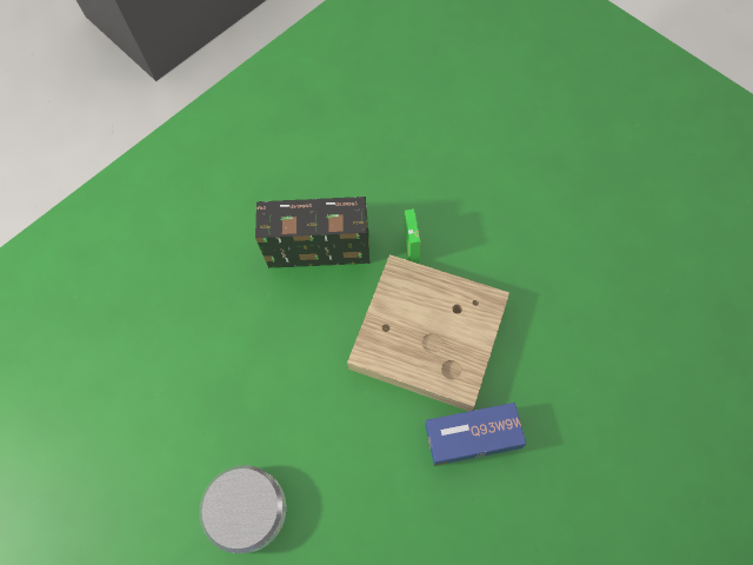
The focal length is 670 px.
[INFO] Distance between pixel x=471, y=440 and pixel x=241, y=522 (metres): 0.247 meters
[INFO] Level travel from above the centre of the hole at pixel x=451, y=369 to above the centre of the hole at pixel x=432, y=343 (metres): 0.037 meters
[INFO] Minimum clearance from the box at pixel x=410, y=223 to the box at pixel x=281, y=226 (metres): 0.044 meters
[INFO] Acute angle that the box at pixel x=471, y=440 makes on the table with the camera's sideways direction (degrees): 11 degrees
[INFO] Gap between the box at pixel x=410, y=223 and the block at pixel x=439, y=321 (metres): 0.007 meters
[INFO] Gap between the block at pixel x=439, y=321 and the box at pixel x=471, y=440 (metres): 0.004 meters
